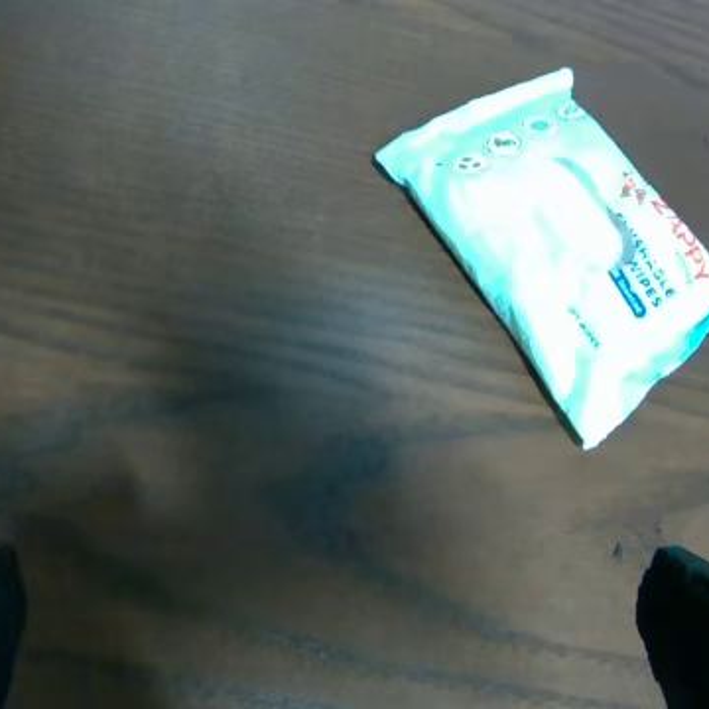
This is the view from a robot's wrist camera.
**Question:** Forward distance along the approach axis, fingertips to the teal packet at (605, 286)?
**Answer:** 0.123 m

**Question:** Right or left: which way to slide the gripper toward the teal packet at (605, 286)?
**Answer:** Right

